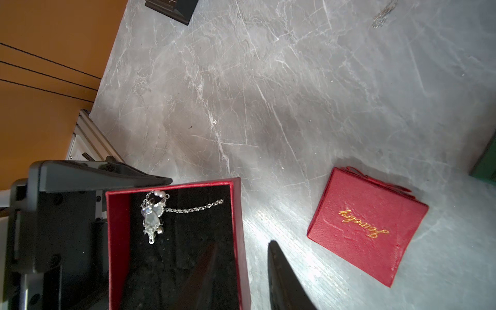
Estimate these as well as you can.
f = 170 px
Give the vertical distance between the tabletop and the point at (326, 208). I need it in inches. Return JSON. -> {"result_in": 0.8}
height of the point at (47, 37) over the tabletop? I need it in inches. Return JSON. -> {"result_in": 3.8}
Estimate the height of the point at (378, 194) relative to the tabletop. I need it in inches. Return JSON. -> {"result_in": 0.7}
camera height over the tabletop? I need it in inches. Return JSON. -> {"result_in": 9.7}
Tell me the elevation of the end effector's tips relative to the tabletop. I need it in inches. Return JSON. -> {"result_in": 6.2}
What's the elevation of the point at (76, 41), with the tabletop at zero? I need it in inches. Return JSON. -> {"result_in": 1.9}
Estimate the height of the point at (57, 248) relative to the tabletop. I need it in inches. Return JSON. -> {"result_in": 7.5}
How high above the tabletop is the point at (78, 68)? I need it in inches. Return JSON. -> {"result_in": 1.2}
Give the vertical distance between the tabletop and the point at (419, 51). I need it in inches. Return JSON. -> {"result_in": 0.0}
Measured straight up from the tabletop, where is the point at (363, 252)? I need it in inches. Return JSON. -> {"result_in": 0.7}
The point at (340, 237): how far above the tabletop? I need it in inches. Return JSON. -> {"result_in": 0.8}
